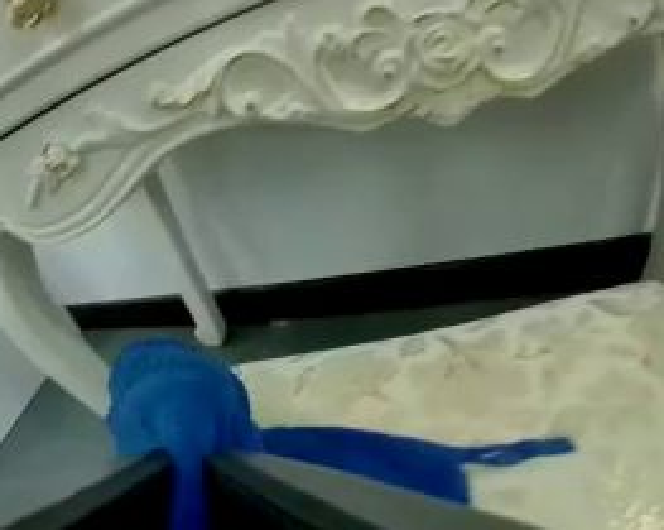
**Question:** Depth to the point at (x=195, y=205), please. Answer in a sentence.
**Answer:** From the lens, the point at (x=195, y=205) is about 74.1 centimeters away.

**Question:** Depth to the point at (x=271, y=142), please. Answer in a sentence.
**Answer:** From the lens, the point at (x=271, y=142) is about 66.2 centimeters away.

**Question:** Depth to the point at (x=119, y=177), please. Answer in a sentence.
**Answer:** From the lens, the point at (x=119, y=177) is about 22.6 centimeters away.

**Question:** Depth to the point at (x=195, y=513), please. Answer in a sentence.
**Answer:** From the lens, the point at (x=195, y=513) is about 9.3 centimeters away.

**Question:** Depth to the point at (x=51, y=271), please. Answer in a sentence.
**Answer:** From the lens, the point at (x=51, y=271) is about 88.0 centimeters away.

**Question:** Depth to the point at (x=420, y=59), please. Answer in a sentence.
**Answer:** From the lens, the point at (x=420, y=59) is about 19.1 centimeters away.

